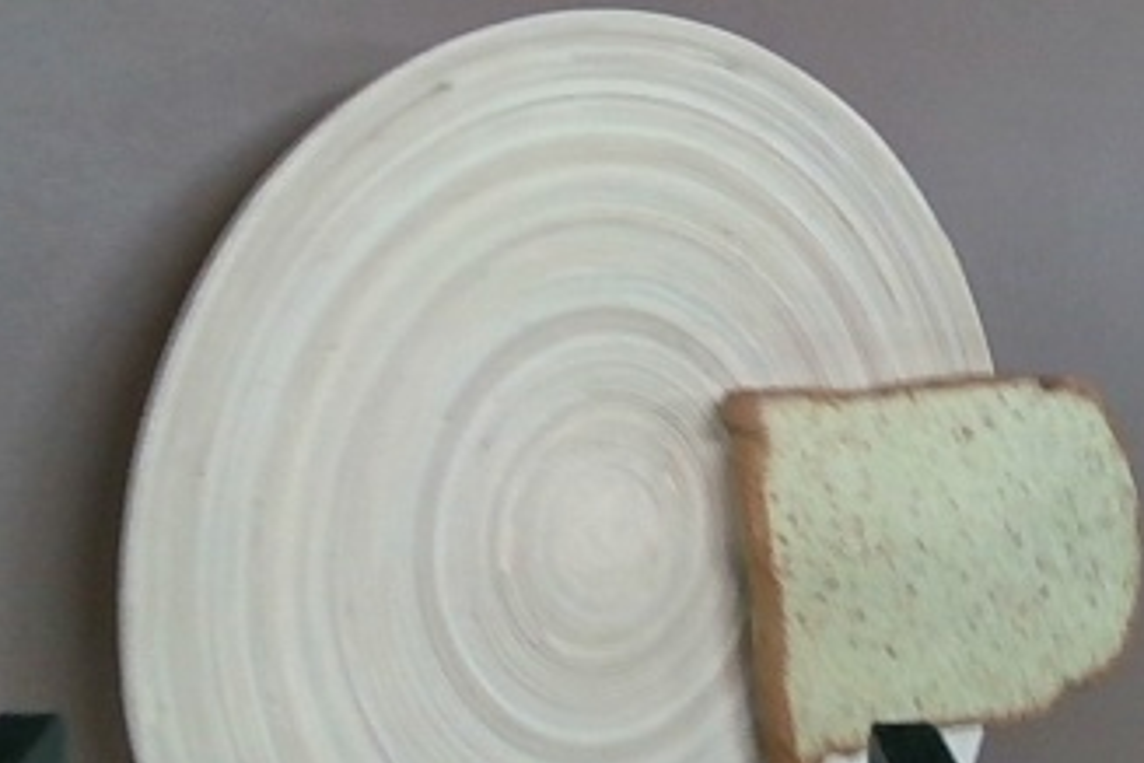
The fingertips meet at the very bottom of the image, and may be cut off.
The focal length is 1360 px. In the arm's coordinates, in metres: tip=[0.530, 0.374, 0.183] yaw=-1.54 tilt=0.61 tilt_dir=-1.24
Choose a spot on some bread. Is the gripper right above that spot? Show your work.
Bread: pixel (939, 561)
Where the gripper would land: (112, 578)
Error right in the image ≈ 0.254 m
Error up in the image ≈ -0.022 m
Image right, in the arm's axes = (cos(yaw), sin(yaw)) = (cos(-1.54), sin(-1.54)) = (0.031, -1.000)
Image up, in the arm's axes = (-sin(yaw), cos(yaw)) = (1.000, 0.031)
Move = error right × image right + error up × image up = 0.254 × (0.031, -1.000) + (-0.022) × (1.000, 0.031) = (-0.014, -0.255) m
Goal = tip + move = (0.530, 0.374) + (-0.014, -0.255) = (0.516, 0.119) m
Distance to move = √((-0.014)² + (-0.255)²) = 0.255 m
Lined up (within 0.02 m)? 0.255 ≥ 0.02, so no
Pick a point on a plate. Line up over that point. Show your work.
Plate: pixel (446, 575)
Where the gripper would land: (112, 578)
Error right in the image ≈ 0.096 m
Error up in the image ≈ -0.013 m
Image right, in the arm's axes = (cos(yaw), sin(yaw)) = (cos(-1.54), sin(-1.54)) = (0.031, -1.000)
Image up, in the arm's axes = (-sin(yaw), cos(yaw)) = (1.000, 0.031)
Move = error right × image right + error up × image up = 0.096 × (0.031, -1.000) + (-0.013) × (1.000, 0.031) = (-0.010, -0.096) m
Goal = tip + move = (0.530, 0.374) + (-0.010, -0.096) = (0.520, 0.278) m
Distance to move = √((-0.010)² + (-0.096)²) = 0.097 m
Lined up before moving (within 0.02 m)? 0.097 ≥ 0.02, so no
